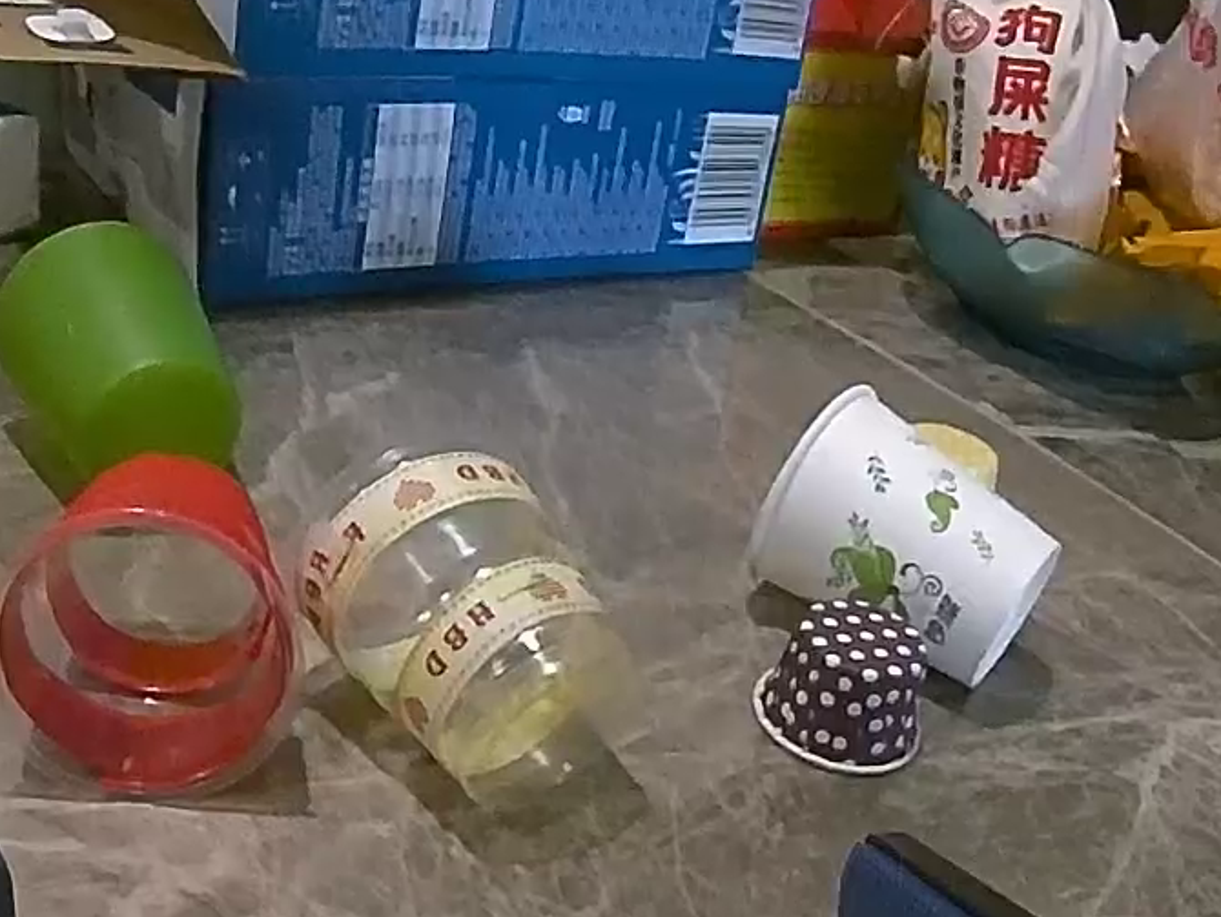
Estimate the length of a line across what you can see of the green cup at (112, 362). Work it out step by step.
Real size ≈ 6.4 cm
Endpoints: (21, 401), (208, 323)
Size in pixels = √((208 - 21)² + (401 - 323)²) = 203 px
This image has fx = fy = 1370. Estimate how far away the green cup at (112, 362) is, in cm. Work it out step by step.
Depth = focal length × real size / size in pixels = 1370 × 6.4 / 203 = 43.2 cm
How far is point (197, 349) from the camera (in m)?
0.406
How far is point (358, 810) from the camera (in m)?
0.320
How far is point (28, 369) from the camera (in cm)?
42.0
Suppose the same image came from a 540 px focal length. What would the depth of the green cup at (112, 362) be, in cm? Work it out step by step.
Depth = focal length × real size / size in pixels = 540 × 6.4 / 203 = 17.0 cm
